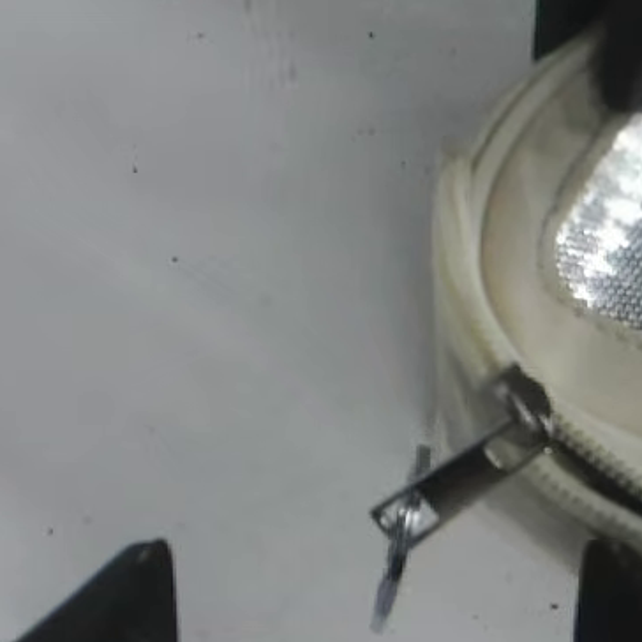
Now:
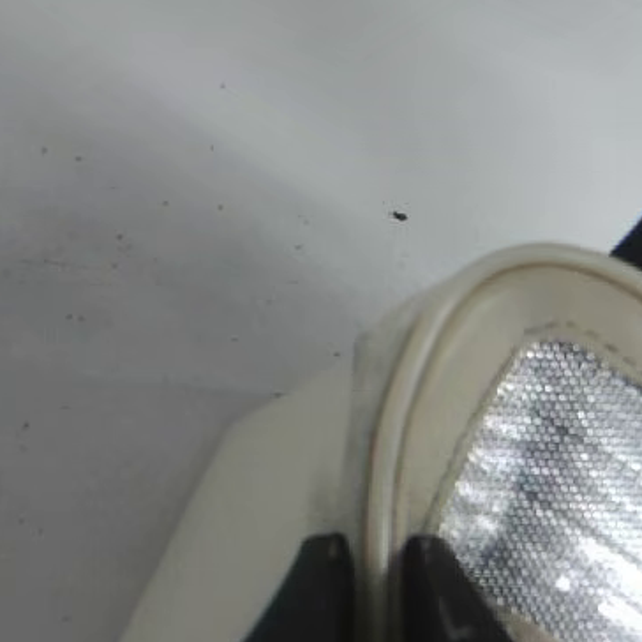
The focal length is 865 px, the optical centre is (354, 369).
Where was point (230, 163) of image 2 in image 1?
out of view
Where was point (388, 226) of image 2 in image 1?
out of view
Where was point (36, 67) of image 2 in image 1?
out of view
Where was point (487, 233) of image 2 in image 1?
out of view
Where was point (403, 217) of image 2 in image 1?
out of view
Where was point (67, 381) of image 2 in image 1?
[493, 30]
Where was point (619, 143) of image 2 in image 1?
out of view
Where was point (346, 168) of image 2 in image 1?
out of view
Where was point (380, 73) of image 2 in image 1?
out of view
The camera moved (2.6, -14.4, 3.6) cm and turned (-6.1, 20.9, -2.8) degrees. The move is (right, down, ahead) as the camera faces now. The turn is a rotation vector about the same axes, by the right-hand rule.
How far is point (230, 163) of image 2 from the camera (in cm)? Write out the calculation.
Match in image 1: out of view, so can't triangulate
Estimated depth: about 25.2 cm
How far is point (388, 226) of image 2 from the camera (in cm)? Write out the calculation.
Match in image 1: out of view, so can't triangulate
Estimated depth: about 26.5 cm
